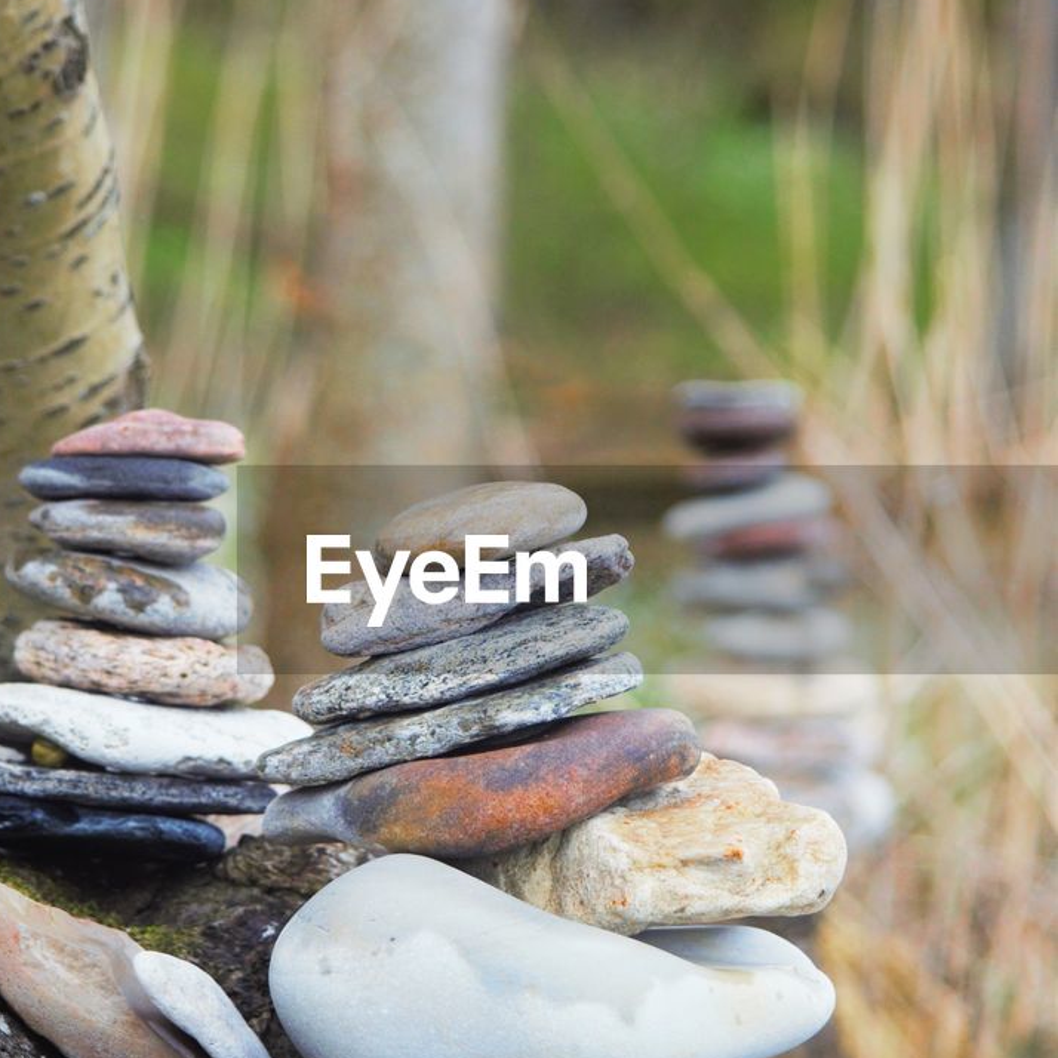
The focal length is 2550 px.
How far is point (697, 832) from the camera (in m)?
0.602
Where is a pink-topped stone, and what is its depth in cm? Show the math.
Location: (154, 439)
Edges: (58, 439), (245, 439)
Span in pixels = 245 - 58 = 187 px
Actual span ≈ 5.2 cm
Distance from the camera = focal length * actual span / span in pixels = 2550 * 5.2 / 187 = 70.9 cm
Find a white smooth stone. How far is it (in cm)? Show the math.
Location: (519, 1002)
Edges: (268, 983), (827, 1017)
Span in pixels = sqrt((827 - 268)^2 + (1017 - 983)^2) = 560 px
Actual span ≈ 12.5 cm
Distance from the camera = focal length * actual span / span in pixels = 2550 * 12.5 / 560 = 56.9 cm
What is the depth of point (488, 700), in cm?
61.1
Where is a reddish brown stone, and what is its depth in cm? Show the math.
Location: (497, 787)
Edges: (265, 833), (698, 746)
Span in pixels = sqrt((698 - 265)^2 + (833 - 746)^2) = 442 px
Actual span ≈ 10.5 cm
Distance from the camera = focal length * actual span / span in pixels = 2550 * 10.5 / 442 = 60.6 cm
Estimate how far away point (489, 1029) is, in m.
0.559
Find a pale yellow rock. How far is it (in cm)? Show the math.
Location: (680, 855)
Edges: (468, 867), (843, 840)
Span in pixels = sqrt((843 - 468)^2 + (867 - 840)^2) = 376 px
Actual span ≈ 8.8 cm
Distance from the camera = focal length * actual span / span in pixels = 2550 * 8.8 / 376 = 59.7 cm
